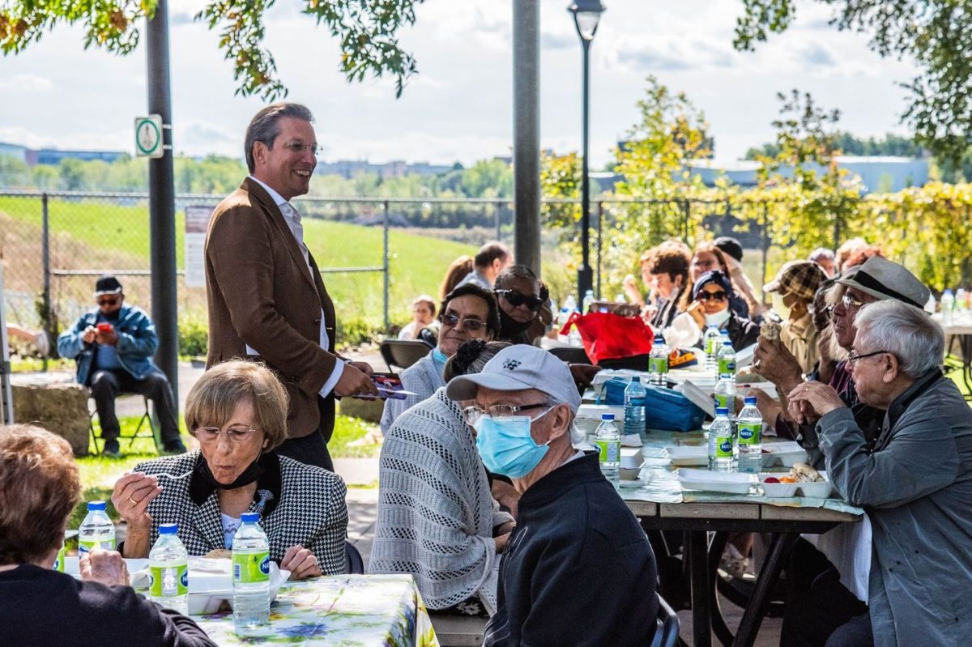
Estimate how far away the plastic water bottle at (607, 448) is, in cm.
449.6
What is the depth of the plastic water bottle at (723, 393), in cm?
564.8
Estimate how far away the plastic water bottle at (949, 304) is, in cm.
1264.1
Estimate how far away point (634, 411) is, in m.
5.492
